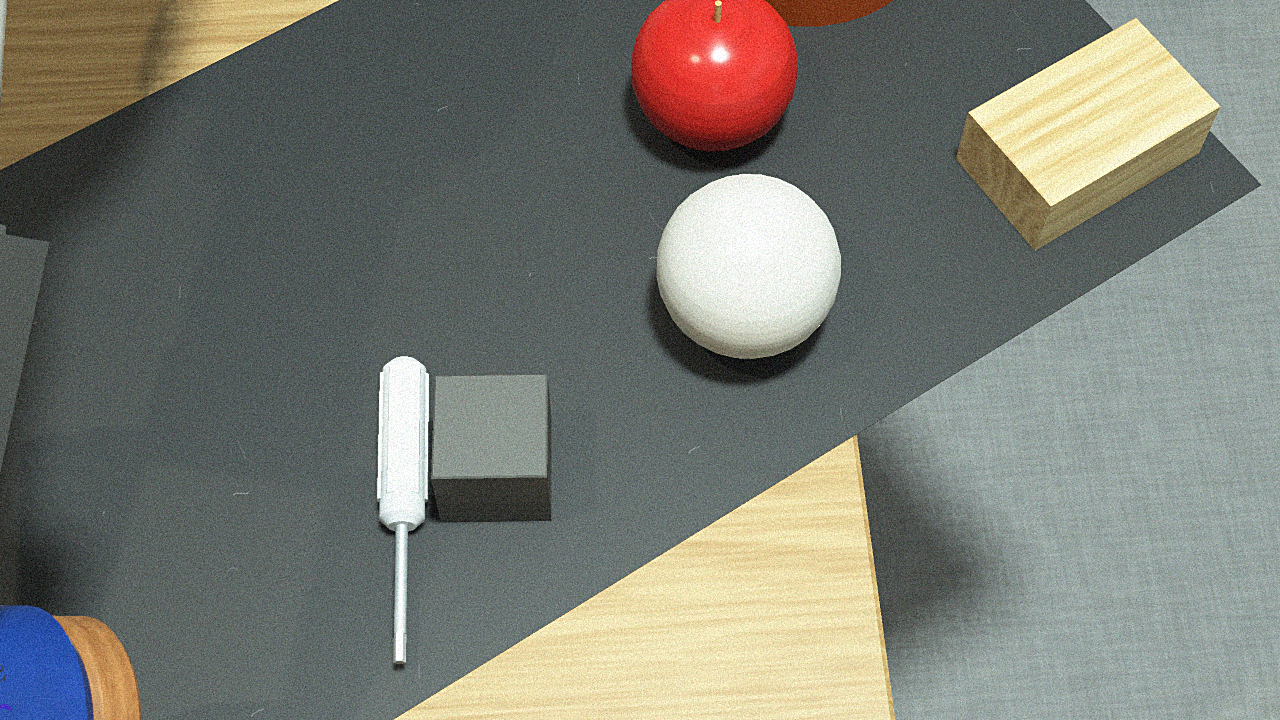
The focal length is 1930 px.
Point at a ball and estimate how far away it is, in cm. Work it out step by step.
Pixel: (748, 266)
Opposite edges: (749, 174), (749, 358)
Size in pixels = 358 − 174 = 184 px
Physical size ≈ 6.5 cm
Depth = focal length × physical size ÷ size in pixels = 1930 × 6.5 ÷ 184 = 68.2 cm
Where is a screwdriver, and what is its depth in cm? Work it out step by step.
Pixel: (402, 470)
Opposite edges: (400, 663), (403, 357)
Size in pixels = √((403 − 400)² + (663 − 357)²) = 306 px
Physical size ≈ 11.3 cm
Depth = focal length × physical size ÷ size in pixels = 1930 × 11.3 ÷ 306 = 71.3 cm
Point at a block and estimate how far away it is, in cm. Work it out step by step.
Pixel: (1085, 132)
Opposite edges: (984, 191), (1186, 71)
Size in pixels = √((1186 − 984)² + (191 − 71)²) = 235 px
Physical size ≈ 8.9 cm
Depth = focal length × physical size ÷ size in pixels = 1930 × 8.9 ÷ 235 = 73.1 cm
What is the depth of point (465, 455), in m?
0.66
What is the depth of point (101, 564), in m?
0.68
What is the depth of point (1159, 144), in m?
0.72
